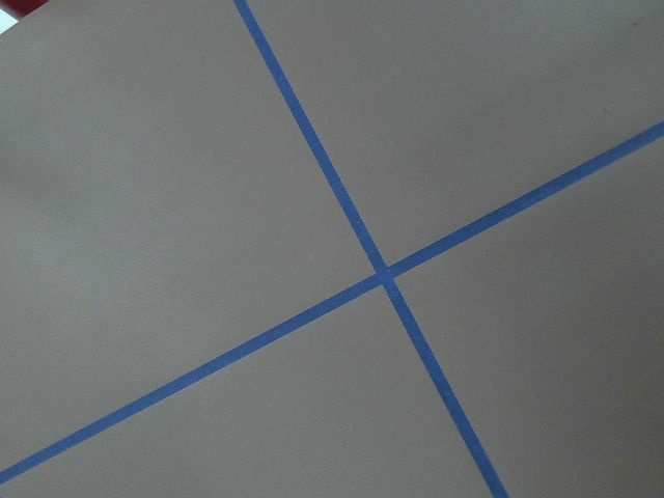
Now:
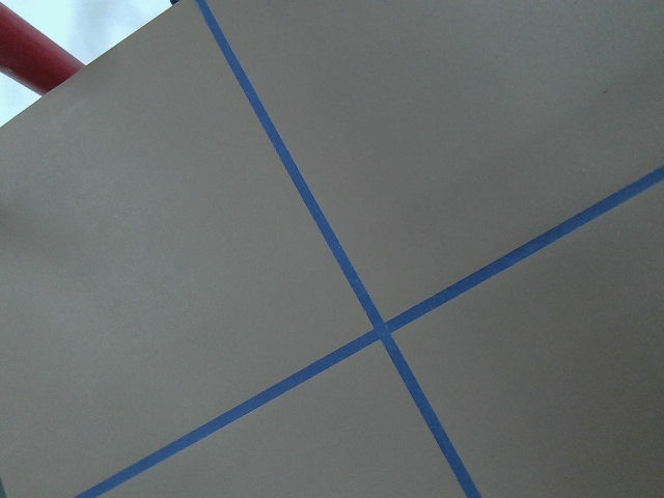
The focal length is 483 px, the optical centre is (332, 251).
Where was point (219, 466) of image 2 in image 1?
[208, 413]
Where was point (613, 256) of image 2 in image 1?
[635, 200]
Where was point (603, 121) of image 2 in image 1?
[631, 56]
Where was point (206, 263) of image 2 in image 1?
[198, 201]
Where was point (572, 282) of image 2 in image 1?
[589, 227]
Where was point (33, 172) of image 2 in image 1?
[11, 101]
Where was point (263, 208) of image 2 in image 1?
[259, 142]
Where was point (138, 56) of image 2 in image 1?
out of view
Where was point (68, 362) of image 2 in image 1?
[49, 304]
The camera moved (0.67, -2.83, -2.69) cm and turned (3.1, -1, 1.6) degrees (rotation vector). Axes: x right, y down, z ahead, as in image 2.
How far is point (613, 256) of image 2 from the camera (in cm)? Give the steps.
In image 1: (635, 200)
Lens distortion: small
Without the rotation = (635, 200) rotated by (-3.1, 1, -1.6) degrees = (644, 217)
Disparity in y = 217 - 256 = -39 px
Pixels from centre = 217 - 251 = -34 px
Depth = (focal length * move down - pixels from centre * move ahead) / disparity = (483 * (-2.83) - (-34) * (-2.69)) / (-39) = (-1366.89 - 91.46) / (-39) = -1458.35 / (-39) = 37.4 cm
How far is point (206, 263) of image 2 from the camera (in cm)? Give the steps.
In image 1: (198, 201)
Lens distortion: small
Without the rotation = (198, 201) rotated by (-3.1, 1, -1.6) degrees = (207, 231)
Disparity in y = 231 - 263 = -32 px
Pixels from centre = 231 - 251 = -20 px
Depth = (focal length * move down - pixels from centre * move ahead) / disparity = (483 * (-2.83) - (-20) * (-2.69)) / (-32) = (-1366.89 - 53.8) / (-32) = -1420.69 / (-32) = 44.4 cm
